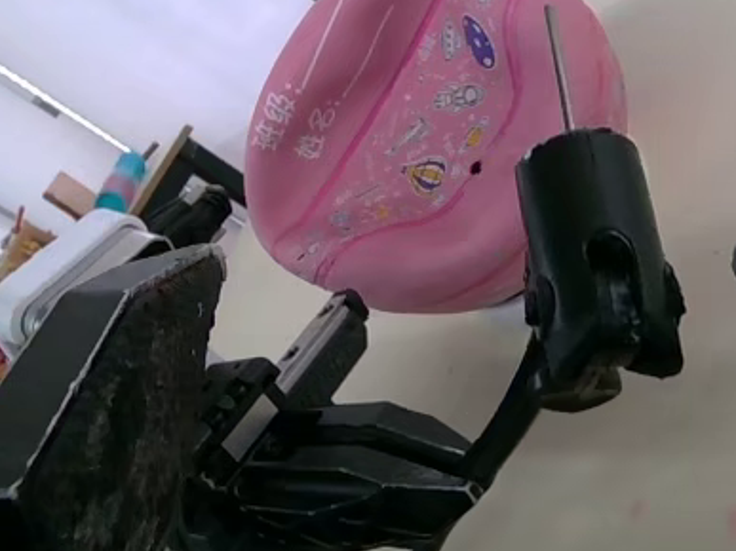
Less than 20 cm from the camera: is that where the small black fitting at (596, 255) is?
yes

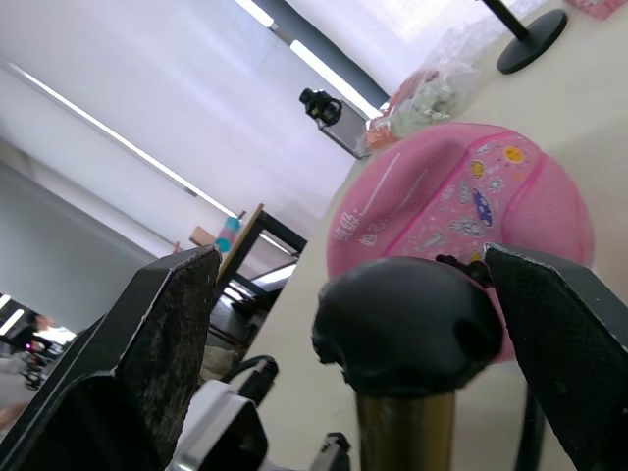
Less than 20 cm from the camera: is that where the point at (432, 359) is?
yes

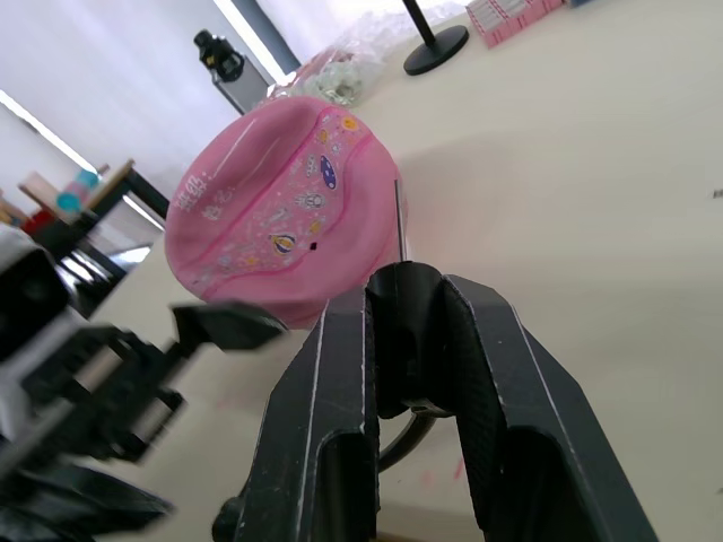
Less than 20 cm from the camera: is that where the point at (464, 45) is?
no

